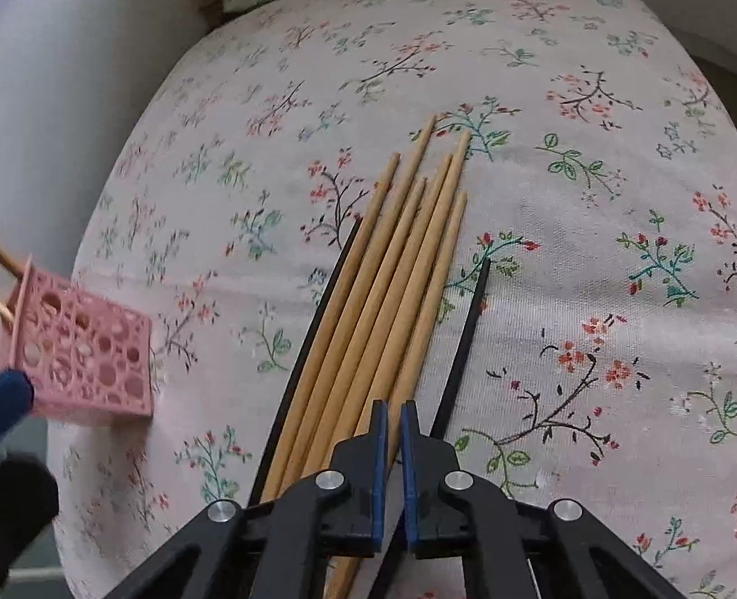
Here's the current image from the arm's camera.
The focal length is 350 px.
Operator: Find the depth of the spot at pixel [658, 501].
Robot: 7.6 cm
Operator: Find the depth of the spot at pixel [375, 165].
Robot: 16.7 cm
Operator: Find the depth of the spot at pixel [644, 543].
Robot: 7.2 cm
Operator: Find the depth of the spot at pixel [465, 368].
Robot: 12.3 cm
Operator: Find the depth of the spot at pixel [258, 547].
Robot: 6.1 cm
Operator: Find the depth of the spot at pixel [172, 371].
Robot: 17.8 cm
